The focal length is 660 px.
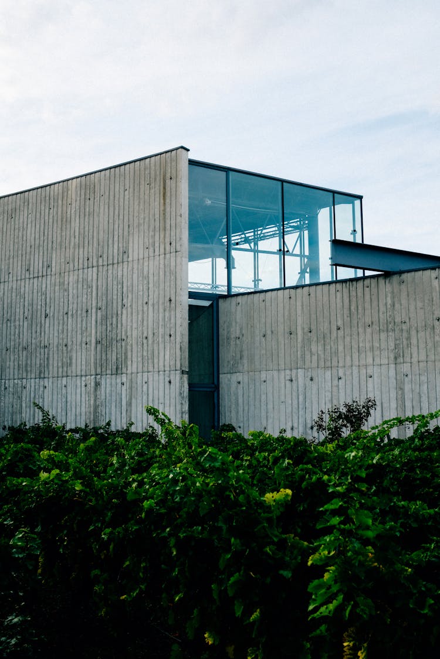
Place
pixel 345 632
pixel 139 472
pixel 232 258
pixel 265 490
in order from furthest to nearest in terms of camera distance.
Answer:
pixel 232 258 > pixel 139 472 > pixel 265 490 > pixel 345 632

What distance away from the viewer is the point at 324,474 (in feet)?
12.4

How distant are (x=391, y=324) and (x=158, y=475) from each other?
367 inches

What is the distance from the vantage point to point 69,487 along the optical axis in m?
4.28

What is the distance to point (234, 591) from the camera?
117 inches

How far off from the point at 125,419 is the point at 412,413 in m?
6.09

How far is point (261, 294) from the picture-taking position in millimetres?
14258

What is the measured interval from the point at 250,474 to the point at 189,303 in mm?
10444

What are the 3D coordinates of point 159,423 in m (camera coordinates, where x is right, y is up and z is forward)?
(-0.49, -0.76, 5.31)

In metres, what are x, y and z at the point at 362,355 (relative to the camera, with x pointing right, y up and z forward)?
(2.74, -0.51, 12.64)

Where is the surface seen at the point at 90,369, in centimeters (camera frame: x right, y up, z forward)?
(-299, -93, 1516)

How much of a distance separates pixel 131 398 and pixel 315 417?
4.03 metres

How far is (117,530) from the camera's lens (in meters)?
3.71

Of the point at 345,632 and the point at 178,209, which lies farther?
the point at 178,209

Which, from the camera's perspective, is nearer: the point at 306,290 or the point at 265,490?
the point at 265,490

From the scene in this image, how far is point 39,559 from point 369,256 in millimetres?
9529

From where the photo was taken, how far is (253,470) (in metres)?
4.41

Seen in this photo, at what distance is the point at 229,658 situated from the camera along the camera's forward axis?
3.14 metres

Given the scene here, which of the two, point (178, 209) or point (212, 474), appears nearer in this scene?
point (212, 474)

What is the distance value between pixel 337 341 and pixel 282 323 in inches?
53.2

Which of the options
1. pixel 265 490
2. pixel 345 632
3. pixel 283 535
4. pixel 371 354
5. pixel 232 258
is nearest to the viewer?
pixel 345 632

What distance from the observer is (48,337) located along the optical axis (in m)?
16.2

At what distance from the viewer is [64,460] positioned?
4.89m
